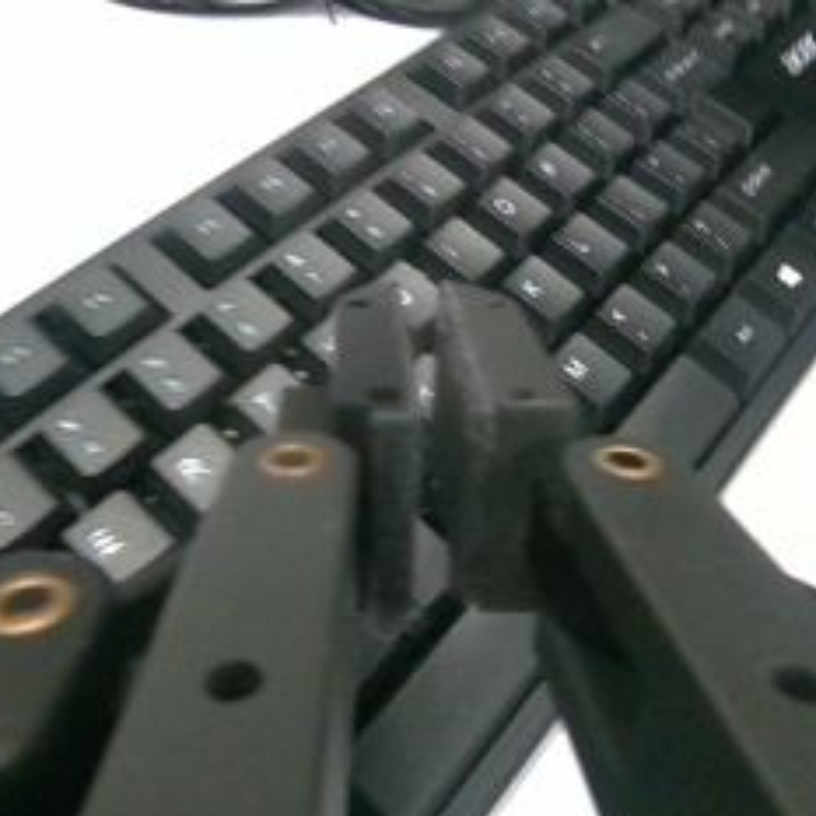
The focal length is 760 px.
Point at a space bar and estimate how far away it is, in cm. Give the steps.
Position in the image: (429, 737)
Opposite edges: (400, 695), (480, 757)
Size in the image = √((480 - 400)² + (757 - 695)²) = 101 px
Real size ≈ 1.6 cm
Depth = focal length × real size / size in the image = 760 × 1.6 / 101 = 12.0 cm
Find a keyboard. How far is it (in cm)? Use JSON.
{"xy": [572, 166], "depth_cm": 18.4}
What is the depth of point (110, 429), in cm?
13.7
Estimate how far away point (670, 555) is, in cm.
6.5
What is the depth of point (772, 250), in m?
0.180
